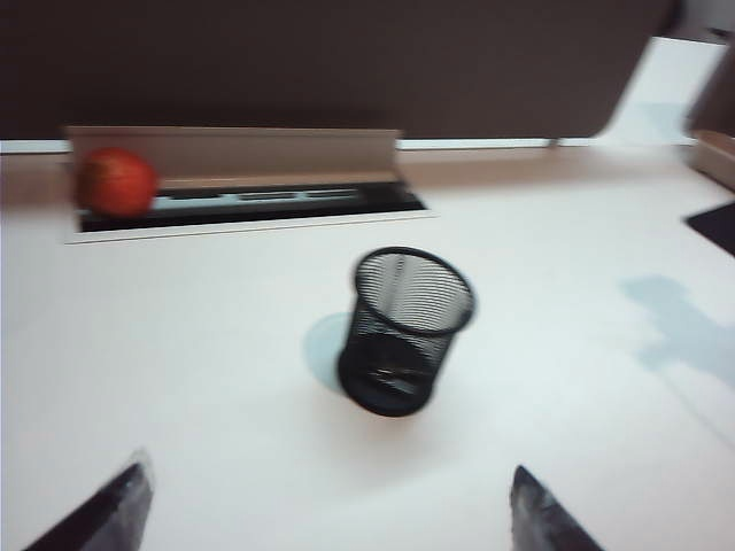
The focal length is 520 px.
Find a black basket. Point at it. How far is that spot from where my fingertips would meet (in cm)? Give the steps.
Where the fingertips would meet: pixel (326, 485), depth ≈ 9.5 cm
Black basket: pixel (415, 301), depth ≈ 41.4 cm
Forward = object depth − fingertip depth = 41.4 − 9.5 = 31.9 cm
Right of the fingertips ≈ 3.9 cm
Down from the fingertips ≈ -1.9 cm
Distance = √(forward² + right² + down²) = √(31.9² + 3.9² + (-1.9)²) = 32.2 cm
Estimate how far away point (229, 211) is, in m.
0.55
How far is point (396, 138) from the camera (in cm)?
66.7
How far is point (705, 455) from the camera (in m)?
0.43
